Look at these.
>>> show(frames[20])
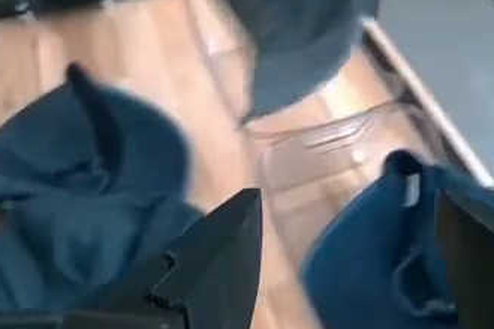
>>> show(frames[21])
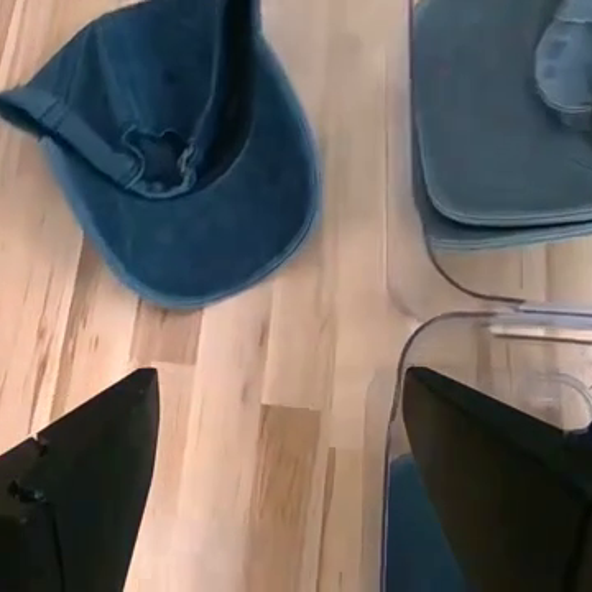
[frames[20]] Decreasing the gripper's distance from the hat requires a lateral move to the right.
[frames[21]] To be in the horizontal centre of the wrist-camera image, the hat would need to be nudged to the right.
